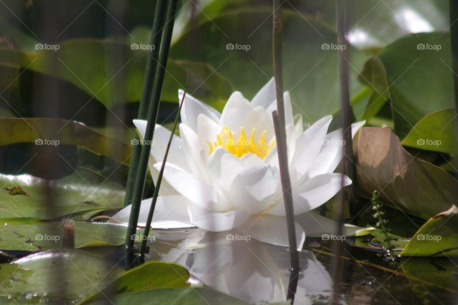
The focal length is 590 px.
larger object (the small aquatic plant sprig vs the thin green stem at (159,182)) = The thin green stem.
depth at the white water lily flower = 32 centimeters.
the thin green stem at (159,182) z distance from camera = 29 centimeters.
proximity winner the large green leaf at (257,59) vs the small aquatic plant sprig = The small aquatic plant sprig.
